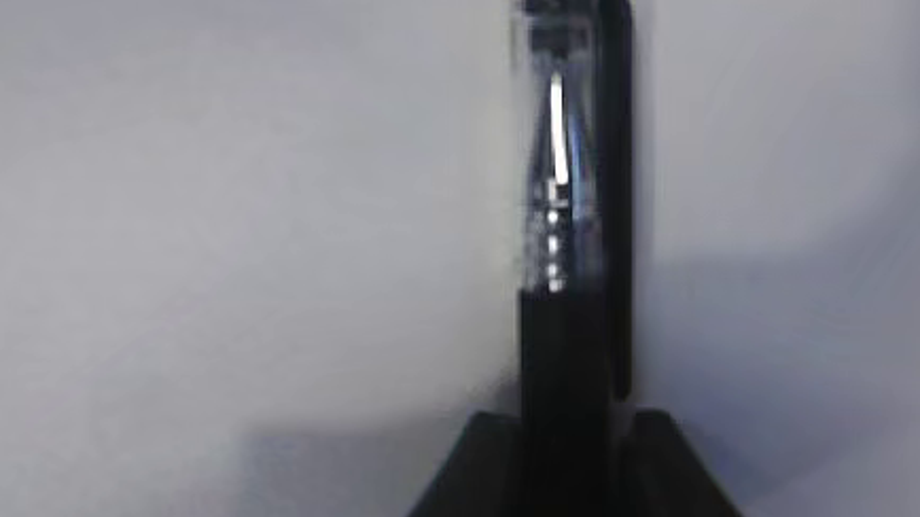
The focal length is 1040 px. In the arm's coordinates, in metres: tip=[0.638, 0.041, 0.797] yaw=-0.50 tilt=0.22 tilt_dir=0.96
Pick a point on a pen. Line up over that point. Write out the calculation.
Pen: pixel (573, 270)
Spot straight below the gripper: (562, 445)
Gap right in the image ≈ 0.001 m
Gap up in the image ≈ 0.022 m
Image right, in the arm's axes = (cos(yaw), sin(yaw)) = (cos(-0.50), sin(-0.50)) = (0.878, -0.479)
Image up, in the arm's axes = (-sin(yaw), cos(yaw)) = (0.479, 0.878)
Move = gap right · image right + gap up · image up = 0.001 · (0.878, -0.479) + 0.022 · (0.479, 0.878) = (0.011, 0.019) m
New position = tip + move = (0.638, 0.041) + (0.011, 0.019) = (0.649, 0.060) m
Length of the move = √(0.011² + 0.019²) = 0.022 m
Already lined up (within 0.02 m)? 0.022 ≥ 0.02, so no
